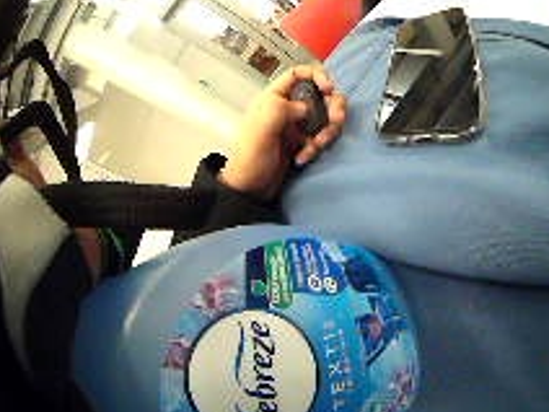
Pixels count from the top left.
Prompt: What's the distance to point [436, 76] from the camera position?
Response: I'd say 7.7 cm.

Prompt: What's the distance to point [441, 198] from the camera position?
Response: I'd say 6.2 cm.

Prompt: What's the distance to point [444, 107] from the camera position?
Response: I'd say 7.0 cm.

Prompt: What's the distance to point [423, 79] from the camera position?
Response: I'd say 8.5 cm.

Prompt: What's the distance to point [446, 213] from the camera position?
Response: I'd say 5.9 cm.

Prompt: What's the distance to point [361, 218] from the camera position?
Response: I'd say 9.6 cm.

